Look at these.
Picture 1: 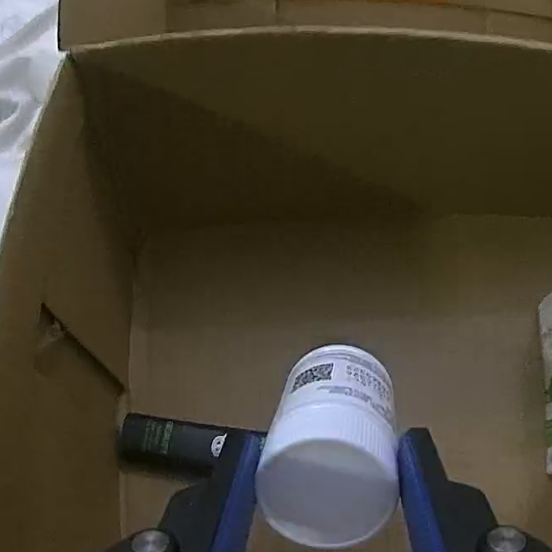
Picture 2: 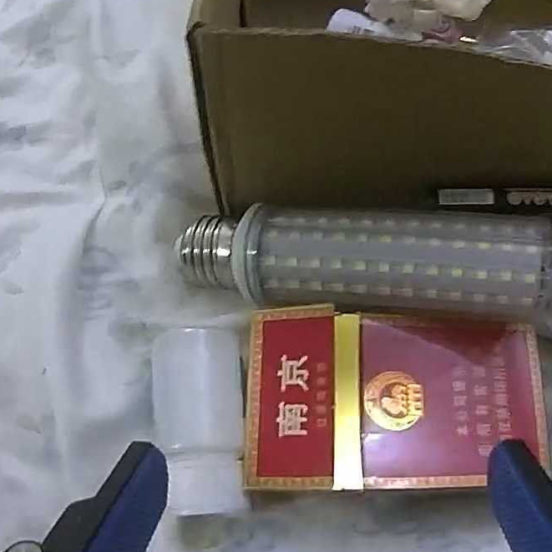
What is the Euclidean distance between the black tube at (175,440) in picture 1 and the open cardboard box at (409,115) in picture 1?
5.9 inches
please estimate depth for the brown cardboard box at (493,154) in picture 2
5.6 inches
